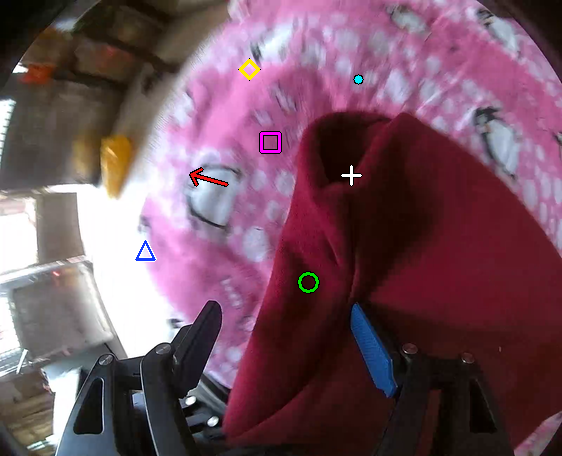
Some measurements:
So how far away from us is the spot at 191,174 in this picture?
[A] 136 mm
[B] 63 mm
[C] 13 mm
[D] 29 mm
[A]
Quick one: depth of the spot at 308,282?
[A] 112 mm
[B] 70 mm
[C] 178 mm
[A]
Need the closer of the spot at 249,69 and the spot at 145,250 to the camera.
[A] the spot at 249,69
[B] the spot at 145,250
[A]
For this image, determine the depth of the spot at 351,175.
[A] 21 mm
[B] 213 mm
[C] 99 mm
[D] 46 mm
[C]
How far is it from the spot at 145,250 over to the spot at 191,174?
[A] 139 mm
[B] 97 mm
[B]
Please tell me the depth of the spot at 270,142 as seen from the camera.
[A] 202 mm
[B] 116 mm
[B]
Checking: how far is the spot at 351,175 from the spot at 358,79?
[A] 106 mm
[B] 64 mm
[B]
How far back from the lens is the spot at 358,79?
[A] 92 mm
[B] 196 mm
[A]
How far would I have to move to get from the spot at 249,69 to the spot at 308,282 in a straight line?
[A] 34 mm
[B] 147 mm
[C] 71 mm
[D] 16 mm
[B]
